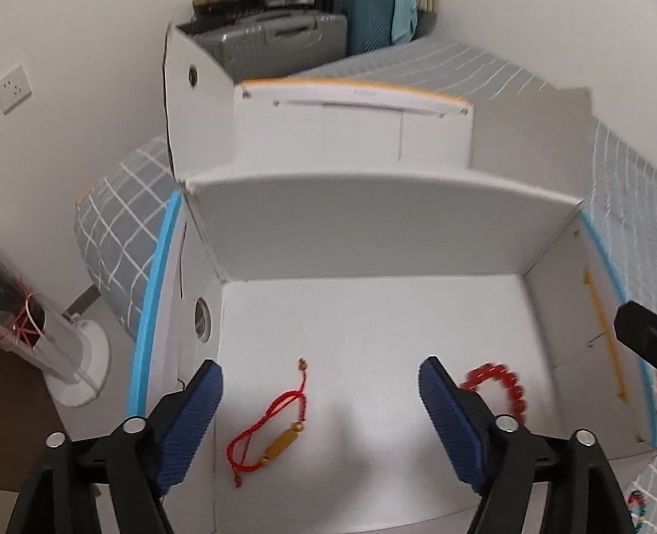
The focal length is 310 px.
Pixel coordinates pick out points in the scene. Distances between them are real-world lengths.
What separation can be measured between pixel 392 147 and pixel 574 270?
0.283m

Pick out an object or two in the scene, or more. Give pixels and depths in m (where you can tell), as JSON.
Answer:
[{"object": "wall socket", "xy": [11, 88]}, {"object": "white cardboard box", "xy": [371, 319], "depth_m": 0.263}, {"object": "red bead bracelet", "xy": [495, 384]}, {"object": "red cord bracelet", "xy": [272, 420]}, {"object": "teal suitcase", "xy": [366, 12]}, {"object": "grey suitcase", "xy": [272, 41], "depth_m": 0.575}]

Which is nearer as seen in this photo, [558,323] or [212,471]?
[212,471]

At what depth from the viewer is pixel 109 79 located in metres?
0.520

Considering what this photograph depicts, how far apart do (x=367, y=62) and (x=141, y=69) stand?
0.612 meters

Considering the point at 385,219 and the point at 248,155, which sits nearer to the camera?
the point at 385,219

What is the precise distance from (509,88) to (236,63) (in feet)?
2.605

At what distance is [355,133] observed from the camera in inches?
15.26

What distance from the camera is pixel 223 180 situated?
0.588 ft

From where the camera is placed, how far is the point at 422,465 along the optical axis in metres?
0.194

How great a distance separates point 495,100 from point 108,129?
2.877 feet

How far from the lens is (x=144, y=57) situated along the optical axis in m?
0.554

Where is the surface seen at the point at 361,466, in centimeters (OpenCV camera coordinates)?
(2.6, 14.9, 19.3)

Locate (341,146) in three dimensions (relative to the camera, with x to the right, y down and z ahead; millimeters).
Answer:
(18, -163, 392)

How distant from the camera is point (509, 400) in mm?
221

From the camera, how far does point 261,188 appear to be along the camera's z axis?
18.8 cm

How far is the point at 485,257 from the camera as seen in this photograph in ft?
0.890

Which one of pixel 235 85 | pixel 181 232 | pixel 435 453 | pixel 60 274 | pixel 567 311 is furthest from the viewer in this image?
pixel 60 274
